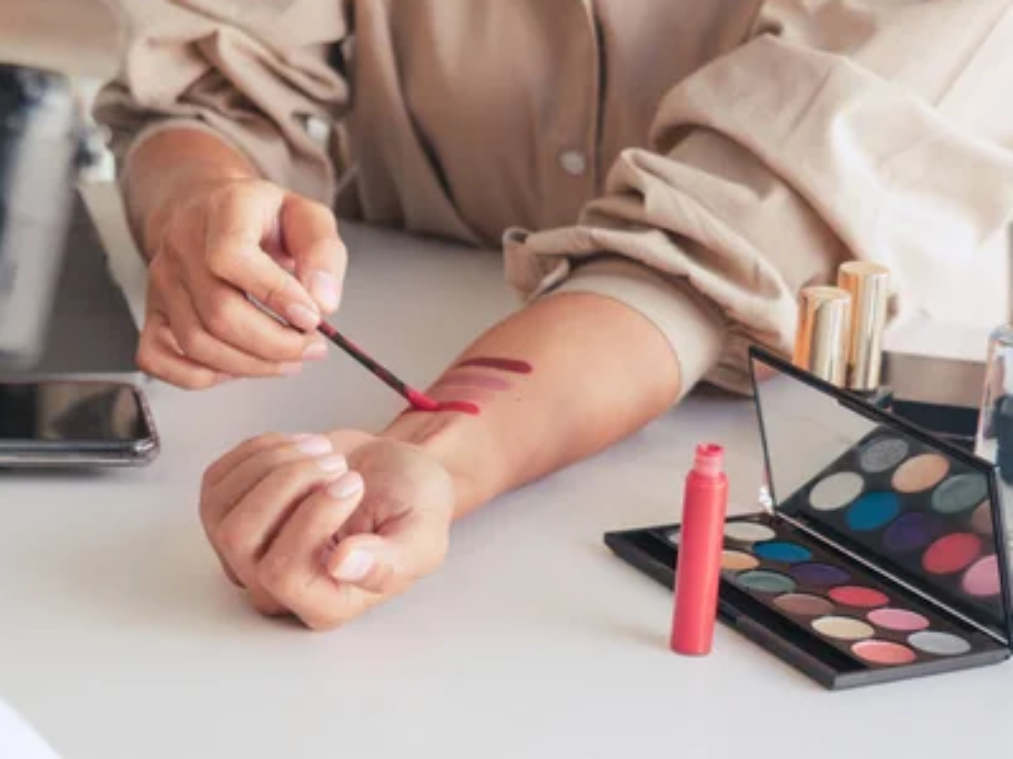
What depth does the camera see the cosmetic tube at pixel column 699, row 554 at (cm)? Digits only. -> 111
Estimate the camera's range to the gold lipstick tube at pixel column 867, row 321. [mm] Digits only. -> 1243
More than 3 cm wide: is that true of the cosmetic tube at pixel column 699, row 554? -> No
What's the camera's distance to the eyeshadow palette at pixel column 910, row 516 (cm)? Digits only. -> 115
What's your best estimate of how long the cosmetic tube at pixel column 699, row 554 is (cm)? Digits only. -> 8
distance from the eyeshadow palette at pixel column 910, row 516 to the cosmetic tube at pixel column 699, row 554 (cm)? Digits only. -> 10
